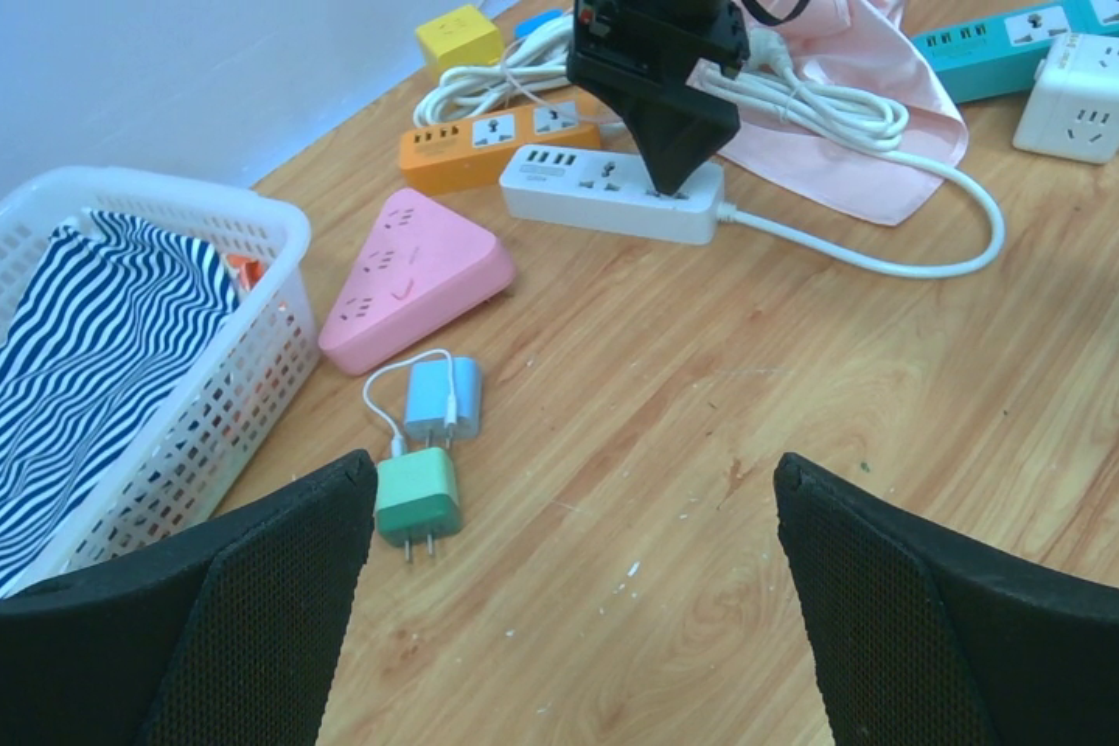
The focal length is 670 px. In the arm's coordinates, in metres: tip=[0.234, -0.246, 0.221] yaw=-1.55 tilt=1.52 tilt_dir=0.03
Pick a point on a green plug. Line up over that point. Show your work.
Green plug: pixel (418, 508)
Going straight down, the gripper lands at: (662, 686)
Gap right in the picture ≈ -0.121 m
Gap up in the picture ≈ 0.085 m
Picture right, in the arm's axes = (cos(yaw), sin(yaw)) = (cos(-1.55), sin(-1.55)) = (0.021, -1.000)
Picture up, in the arm's axes = (-sin(yaw), cos(yaw)) = (1.000, 0.021)
Move = gap right × picture right + gap up × picture up = -0.121 × (0.021, -1.000) + 0.085 × (1.000, 0.021) = (0.082, 0.123) m
New position = tip + move = (0.234, -0.246) + (0.082, 0.123) = (0.316, -0.123) m
Length of the move = √(0.082² + 0.123²) = 0.148 m
Lined up before moving (within 0.02 m)? 0.148 ≥ 0.02, so no
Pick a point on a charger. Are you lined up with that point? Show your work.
Charger: pixel (428, 426)
Going straight down, the gripper lands at: (662, 686)
Gap right in the picture ≈ -0.125 m
Gap up in the picture ≈ 0.140 m
Picture right, in the arm's axes = (cos(yaw), sin(yaw)) = (cos(-1.55), sin(-1.55)) = (0.021, -1.000)
Picture up, in the arm's axes = (-sin(yaw), cos(yaw)) = (1.000, 0.021)
Move = gap right × picture right + gap up × picture up = -0.125 × (0.021, -1.000) + 0.140 × (1.000, 0.021) = (0.137, 0.128) m
New position = tip + move = (0.234, -0.246) + (0.137, 0.128) = (0.371, -0.118) m
Length of the move = √(0.137² + 0.128²) = 0.187 m
Lined up (within 0.02 m)? 0.187 ≥ 0.02, so no
